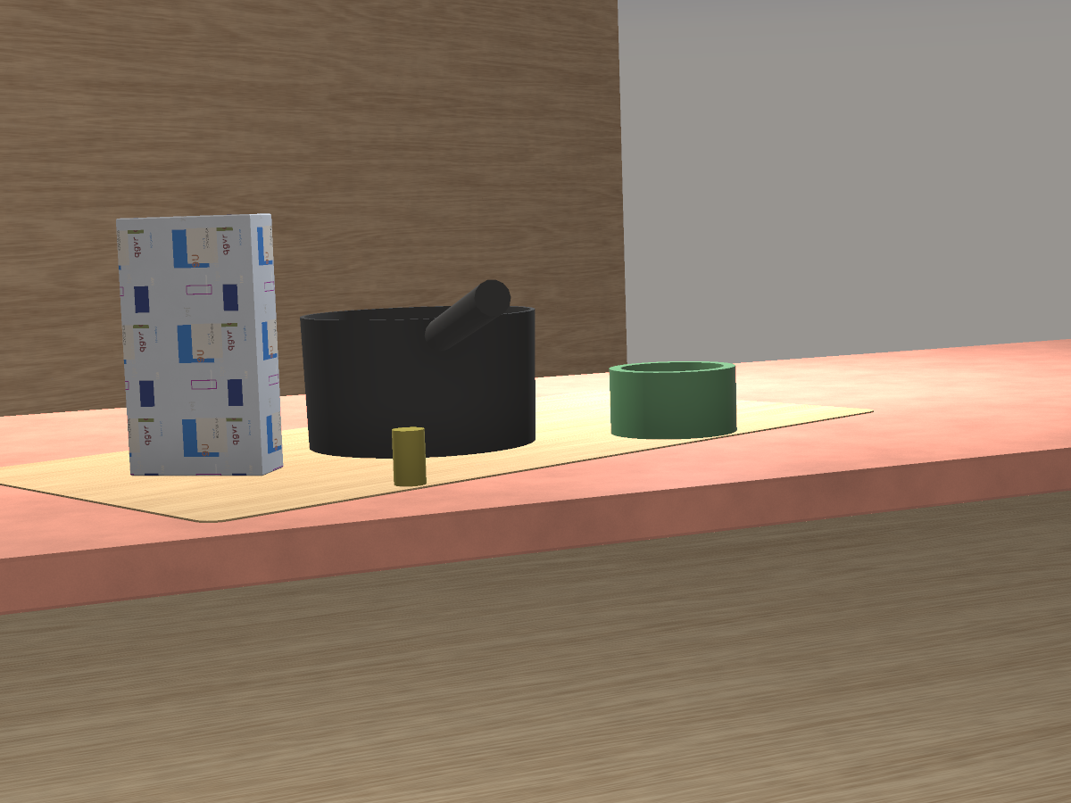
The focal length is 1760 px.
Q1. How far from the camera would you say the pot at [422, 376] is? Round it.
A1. About 119 centimeters.

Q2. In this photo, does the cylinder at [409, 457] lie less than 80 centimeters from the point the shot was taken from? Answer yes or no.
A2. No.

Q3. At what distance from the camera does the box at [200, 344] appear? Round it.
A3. About 114 centimeters.

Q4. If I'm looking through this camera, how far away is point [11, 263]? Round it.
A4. About 453 centimeters.

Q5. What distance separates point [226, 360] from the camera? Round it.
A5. About 113 centimeters.

